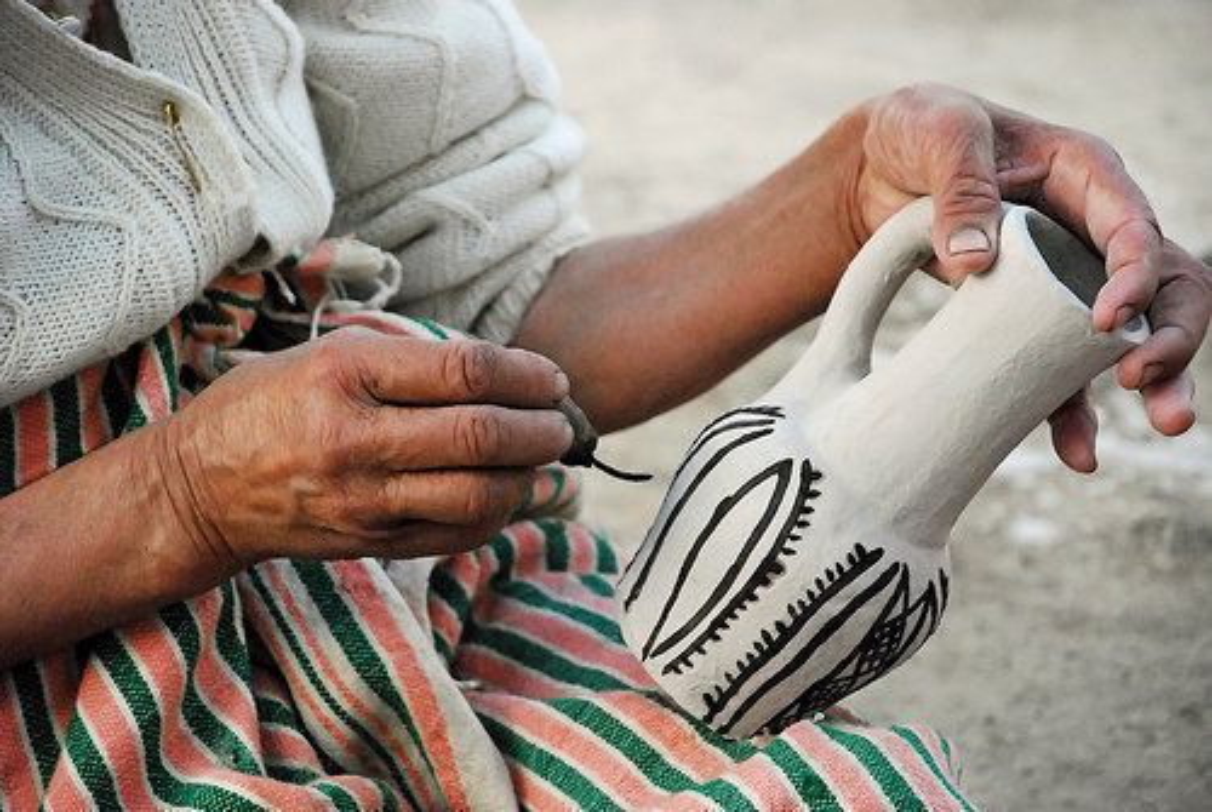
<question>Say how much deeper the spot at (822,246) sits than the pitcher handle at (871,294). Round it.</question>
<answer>17 cm</answer>
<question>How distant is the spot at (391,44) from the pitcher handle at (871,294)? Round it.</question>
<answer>28 cm</answer>
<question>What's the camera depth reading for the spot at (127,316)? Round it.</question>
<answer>101 cm</answer>
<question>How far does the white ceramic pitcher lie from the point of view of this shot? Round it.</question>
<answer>96 cm</answer>
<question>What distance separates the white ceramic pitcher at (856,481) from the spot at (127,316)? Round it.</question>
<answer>27 cm</answer>
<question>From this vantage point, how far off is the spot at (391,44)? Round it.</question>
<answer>115 cm</answer>
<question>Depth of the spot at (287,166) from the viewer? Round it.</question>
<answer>108 cm</answer>
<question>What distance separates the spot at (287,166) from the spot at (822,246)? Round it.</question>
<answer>22 cm</answer>
